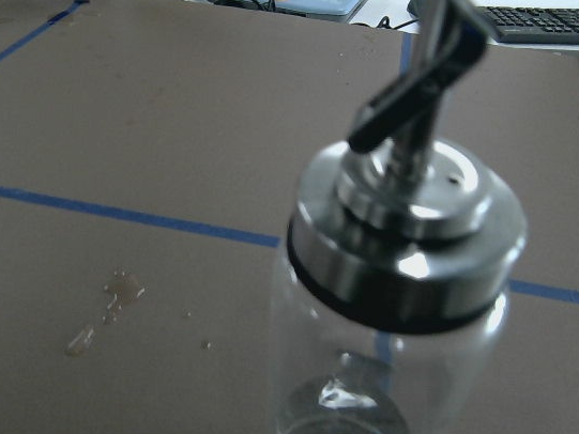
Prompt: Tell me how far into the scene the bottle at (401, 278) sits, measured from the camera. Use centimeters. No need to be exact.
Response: Roughly 15 cm.

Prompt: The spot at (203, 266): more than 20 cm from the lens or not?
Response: Yes

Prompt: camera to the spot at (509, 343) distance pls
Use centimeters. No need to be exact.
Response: Maybe 28 cm.

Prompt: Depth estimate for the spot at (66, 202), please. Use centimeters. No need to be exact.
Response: I'd say 34 cm.

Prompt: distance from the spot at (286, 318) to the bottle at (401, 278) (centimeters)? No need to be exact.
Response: Roughly 7 cm in a straight line.

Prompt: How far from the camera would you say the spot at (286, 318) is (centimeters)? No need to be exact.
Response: It's 20 cm away.

